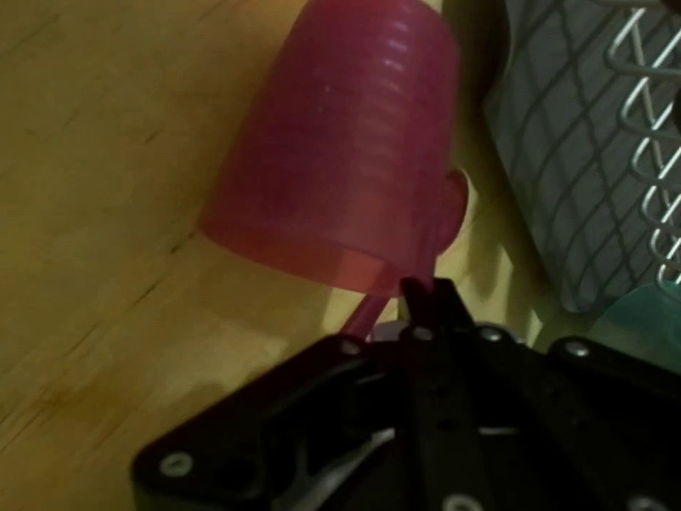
Q1. what is distance of the point at (x=532, y=118) to the camera
In cm, please.
A1. Around 25.1cm

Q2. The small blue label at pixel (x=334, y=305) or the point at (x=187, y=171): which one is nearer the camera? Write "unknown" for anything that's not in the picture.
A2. unknown

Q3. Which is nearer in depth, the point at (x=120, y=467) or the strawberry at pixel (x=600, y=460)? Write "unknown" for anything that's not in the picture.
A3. unknown

Q4. What's the 3D distance the pink plastic cup at pixel (x=335, y=145) to the point at (x=438, y=118) (cm)? Write "unknown" for anything that's not in the picture.
A4. Around 3.9cm

